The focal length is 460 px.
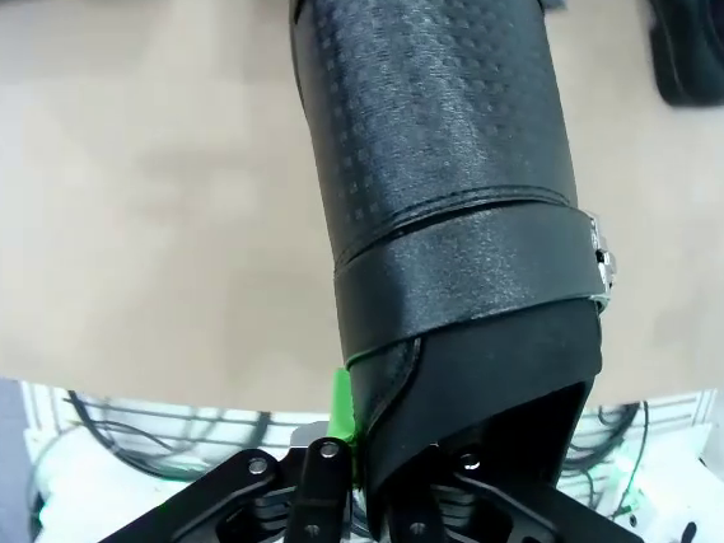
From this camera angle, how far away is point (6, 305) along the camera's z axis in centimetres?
29.2

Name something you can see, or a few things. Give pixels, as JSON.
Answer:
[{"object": "small metal buckle", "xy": [602, 254]}]

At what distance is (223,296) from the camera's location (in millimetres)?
318

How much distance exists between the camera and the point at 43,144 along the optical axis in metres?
0.27

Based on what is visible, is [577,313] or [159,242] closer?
[577,313]

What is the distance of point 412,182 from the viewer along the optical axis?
0.297 ft

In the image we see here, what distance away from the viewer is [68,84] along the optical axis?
0.876ft

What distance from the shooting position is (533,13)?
10.3cm

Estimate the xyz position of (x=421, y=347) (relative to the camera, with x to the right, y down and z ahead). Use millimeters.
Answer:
(11, 15, 86)

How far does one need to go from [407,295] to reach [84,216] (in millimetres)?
295

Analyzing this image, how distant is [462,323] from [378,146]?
40mm

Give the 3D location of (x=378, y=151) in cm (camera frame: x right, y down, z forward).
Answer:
(0.4, -2.5, 9.5)

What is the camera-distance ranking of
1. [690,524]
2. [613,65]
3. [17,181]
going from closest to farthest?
1. [17,181]
2. [613,65]
3. [690,524]

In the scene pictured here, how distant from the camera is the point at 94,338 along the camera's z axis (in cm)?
30.9

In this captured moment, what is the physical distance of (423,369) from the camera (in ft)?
0.28

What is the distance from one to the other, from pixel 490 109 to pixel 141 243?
0.918ft

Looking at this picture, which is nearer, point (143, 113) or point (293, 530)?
point (293, 530)

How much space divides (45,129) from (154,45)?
0.340 ft
